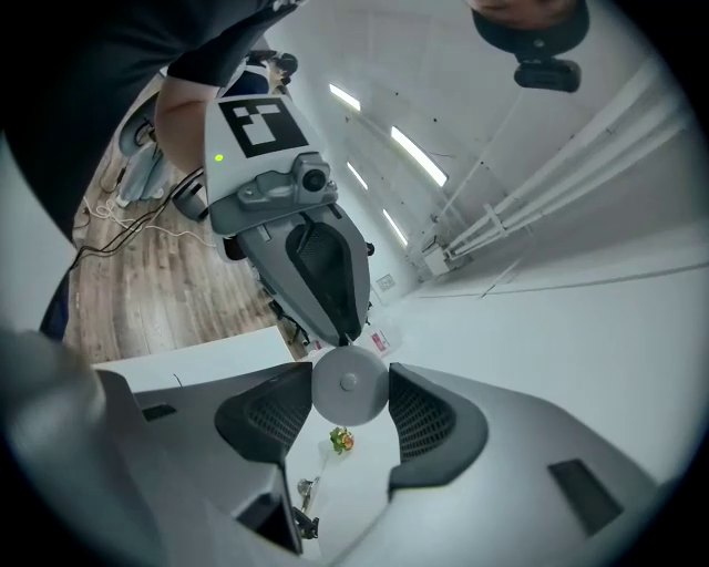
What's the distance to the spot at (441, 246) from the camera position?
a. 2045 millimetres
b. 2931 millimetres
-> b.
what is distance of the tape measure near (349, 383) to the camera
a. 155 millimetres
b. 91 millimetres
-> b.
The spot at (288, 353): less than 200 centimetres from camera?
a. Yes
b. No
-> a.
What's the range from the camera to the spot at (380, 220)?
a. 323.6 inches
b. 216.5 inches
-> b.
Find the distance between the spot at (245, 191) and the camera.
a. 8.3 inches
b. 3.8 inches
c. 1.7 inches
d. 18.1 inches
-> b.
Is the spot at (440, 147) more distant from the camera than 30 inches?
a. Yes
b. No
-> a.
